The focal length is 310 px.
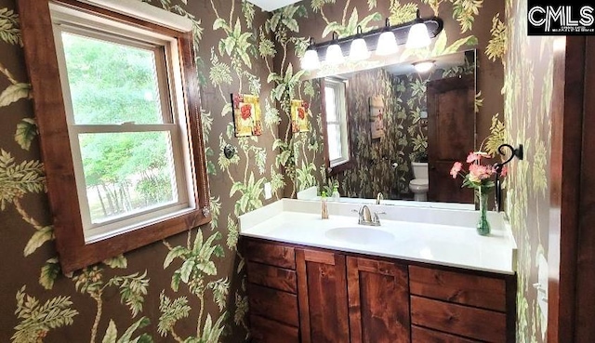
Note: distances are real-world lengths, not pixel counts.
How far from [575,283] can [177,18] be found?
72.5 inches

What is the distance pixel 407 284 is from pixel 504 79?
3.88 ft

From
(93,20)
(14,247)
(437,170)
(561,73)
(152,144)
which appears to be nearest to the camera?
(561,73)

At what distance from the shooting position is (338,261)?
1.70 metres

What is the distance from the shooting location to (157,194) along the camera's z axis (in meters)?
1.68

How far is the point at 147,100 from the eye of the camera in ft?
5.36

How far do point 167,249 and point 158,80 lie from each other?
910 millimetres

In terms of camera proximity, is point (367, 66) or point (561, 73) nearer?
point (561, 73)

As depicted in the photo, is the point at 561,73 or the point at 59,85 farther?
the point at 59,85

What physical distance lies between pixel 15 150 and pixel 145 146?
1.85 feet

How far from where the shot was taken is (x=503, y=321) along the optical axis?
132 centimetres

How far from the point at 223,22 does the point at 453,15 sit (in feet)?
4.44

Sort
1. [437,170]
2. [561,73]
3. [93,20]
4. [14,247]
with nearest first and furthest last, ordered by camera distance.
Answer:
[561,73] → [14,247] → [93,20] → [437,170]

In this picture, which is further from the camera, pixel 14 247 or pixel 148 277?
pixel 148 277

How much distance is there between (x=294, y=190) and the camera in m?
2.43

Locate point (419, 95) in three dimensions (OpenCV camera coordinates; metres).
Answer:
(0.76, -0.48, 1.93)

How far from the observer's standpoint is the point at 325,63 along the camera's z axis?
2.17 metres

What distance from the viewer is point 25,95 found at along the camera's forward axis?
3.66 feet

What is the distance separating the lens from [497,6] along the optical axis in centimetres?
160

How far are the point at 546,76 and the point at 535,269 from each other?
0.52m

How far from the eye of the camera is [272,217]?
234 centimetres

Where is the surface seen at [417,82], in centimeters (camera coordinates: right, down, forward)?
(74, -55, 191)

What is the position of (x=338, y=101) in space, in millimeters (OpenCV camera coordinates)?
(303, -511, 2264)
